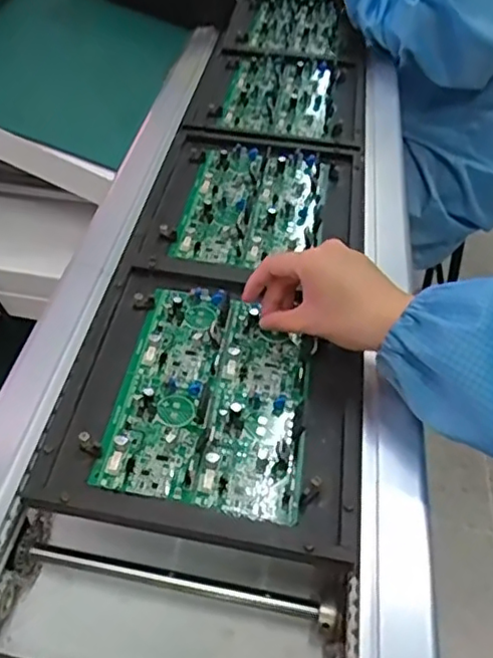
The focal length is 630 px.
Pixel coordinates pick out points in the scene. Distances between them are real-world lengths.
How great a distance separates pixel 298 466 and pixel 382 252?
0.310 m

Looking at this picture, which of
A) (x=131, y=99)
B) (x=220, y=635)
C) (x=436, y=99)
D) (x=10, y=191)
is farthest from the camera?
(x=436, y=99)

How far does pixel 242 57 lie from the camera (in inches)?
38.73

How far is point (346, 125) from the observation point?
845 mm

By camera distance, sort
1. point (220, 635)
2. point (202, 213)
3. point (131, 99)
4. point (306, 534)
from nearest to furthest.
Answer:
point (306, 534)
point (220, 635)
point (202, 213)
point (131, 99)

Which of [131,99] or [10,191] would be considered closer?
[10,191]

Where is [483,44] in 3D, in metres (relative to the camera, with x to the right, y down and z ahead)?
(0.350, -0.422, 0.983)

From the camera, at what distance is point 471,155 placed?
1.144m

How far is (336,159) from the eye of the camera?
0.781 metres

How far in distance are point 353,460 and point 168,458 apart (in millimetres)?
139

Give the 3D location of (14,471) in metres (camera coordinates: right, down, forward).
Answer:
(-0.171, 0.105, 0.451)

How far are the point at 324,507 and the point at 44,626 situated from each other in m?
0.232

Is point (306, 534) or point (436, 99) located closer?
point (306, 534)

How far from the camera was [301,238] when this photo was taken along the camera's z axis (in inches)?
25.90

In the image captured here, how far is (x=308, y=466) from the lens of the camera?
0.481m

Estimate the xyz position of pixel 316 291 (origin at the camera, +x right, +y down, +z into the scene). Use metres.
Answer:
(0.054, -0.029, 0.503)

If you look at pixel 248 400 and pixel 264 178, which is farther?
pixel 264 178

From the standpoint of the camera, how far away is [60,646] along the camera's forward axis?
46.0 centimetres

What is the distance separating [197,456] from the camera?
0.470m

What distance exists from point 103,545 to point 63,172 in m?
0.435

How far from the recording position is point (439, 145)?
3.729 ft

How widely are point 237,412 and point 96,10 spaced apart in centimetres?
80.4

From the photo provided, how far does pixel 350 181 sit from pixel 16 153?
39.4 centimetres
